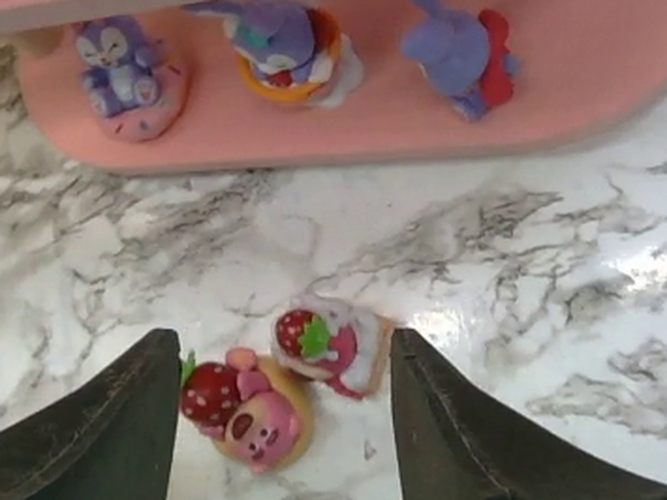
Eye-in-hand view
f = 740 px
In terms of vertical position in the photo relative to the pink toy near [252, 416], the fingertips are further up.
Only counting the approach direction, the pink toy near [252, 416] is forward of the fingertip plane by 85 mm.
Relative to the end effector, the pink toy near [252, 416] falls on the left.
